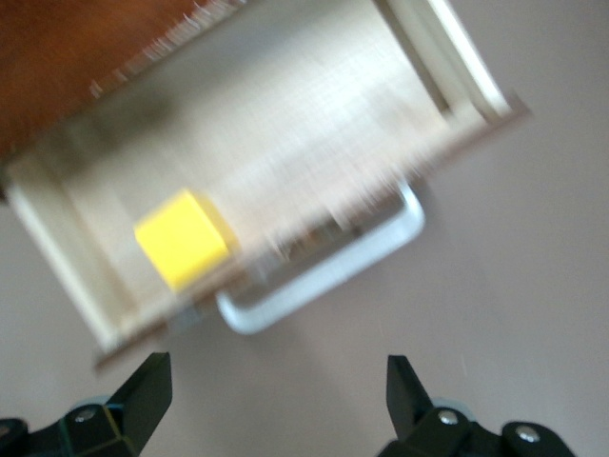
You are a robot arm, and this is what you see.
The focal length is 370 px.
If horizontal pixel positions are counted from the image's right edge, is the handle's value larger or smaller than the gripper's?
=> Smaller.
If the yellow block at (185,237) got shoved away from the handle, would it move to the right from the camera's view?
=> No.
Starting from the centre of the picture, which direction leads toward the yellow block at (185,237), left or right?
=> Left.
